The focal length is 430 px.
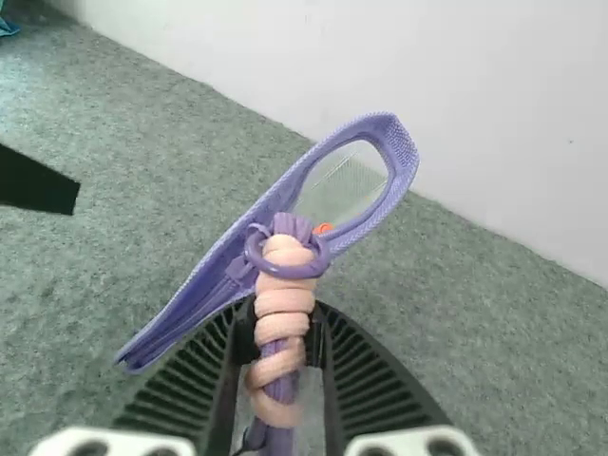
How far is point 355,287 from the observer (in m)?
0.39

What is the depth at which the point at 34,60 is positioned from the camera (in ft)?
1.64

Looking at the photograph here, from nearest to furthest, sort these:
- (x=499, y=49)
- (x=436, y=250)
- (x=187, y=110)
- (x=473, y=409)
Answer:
(x=473, y=409)
(x=499, y=49)
(x=436, y=250)
(x=187, y=110)

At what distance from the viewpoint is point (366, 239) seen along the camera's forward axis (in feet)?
1.42

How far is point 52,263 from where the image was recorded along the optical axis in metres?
0.34

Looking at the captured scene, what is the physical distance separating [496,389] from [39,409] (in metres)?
0.33

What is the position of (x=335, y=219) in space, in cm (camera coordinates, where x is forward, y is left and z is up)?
(44.2, -2.3, 0.9)

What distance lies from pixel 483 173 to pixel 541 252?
11.7 centimetres

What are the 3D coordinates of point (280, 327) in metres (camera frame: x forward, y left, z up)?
(0.114, 0.009, -0.026)

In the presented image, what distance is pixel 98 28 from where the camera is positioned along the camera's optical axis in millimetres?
567

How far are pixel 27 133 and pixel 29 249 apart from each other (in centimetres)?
14.9

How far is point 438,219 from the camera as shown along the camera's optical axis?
48.4 centimetres

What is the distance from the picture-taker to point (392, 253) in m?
0.43

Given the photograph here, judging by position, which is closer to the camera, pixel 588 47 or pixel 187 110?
pixel 588 47

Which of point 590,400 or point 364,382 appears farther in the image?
point 590,400

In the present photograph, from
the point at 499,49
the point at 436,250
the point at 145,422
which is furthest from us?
the point at 436,250

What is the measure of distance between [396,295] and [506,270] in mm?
141

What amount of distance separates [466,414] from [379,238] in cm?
17.9

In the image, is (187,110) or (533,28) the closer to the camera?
(533,28)

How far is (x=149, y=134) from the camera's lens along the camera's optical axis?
46.2cm

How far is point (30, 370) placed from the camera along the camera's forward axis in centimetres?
28.0

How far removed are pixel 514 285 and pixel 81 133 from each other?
468 mm

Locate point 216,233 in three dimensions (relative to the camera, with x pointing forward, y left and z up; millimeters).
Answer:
(394, 89, -4)
